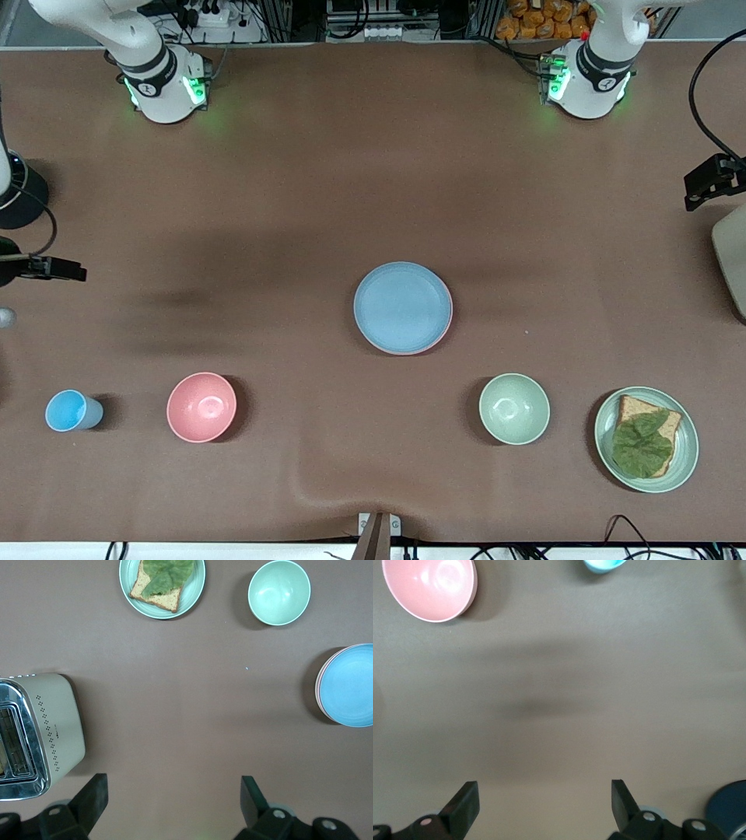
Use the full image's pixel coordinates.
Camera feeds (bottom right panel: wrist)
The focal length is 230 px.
Operator: Of the point at (509, 731) and the pink bowl at (428, 586), which lies nearer to the camera?
Robot: The pink bowl at (428, 586).
Operator: Give me the direct distance from the pink bowl at (428, 586) to the point at (714, 804). Give it in millimeters.
Robot: 658 millimetres.
Operator: Find the depth of the point at (680, 572). Give it in millimeters.
Robot: 339 millimetres.
